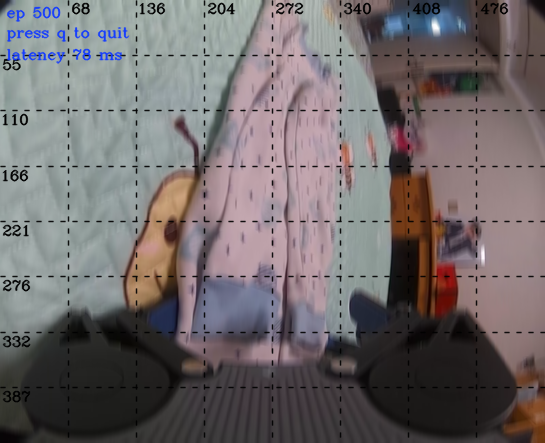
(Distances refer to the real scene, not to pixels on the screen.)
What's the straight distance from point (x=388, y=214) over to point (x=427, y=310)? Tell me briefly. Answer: Around 0.76 m, point to point.
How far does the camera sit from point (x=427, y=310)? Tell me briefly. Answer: Maybe 1.17 m.
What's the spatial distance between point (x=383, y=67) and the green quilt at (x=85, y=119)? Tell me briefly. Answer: Best guess: 3.01 m.
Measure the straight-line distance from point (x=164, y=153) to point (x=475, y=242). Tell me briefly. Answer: roughly 2.17 m
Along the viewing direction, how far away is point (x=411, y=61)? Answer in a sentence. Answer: I'd say 1.94 m.
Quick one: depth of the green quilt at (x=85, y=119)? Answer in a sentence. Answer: That's 0.09 m.
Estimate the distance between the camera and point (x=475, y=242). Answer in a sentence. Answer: The camera is 1.49 m from point (x=475, y=242).
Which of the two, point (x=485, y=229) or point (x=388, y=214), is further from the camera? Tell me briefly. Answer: Looks like point (x=485, y=229).
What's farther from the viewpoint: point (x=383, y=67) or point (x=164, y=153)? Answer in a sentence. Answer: Point (x=383, y=67) lies farther out.
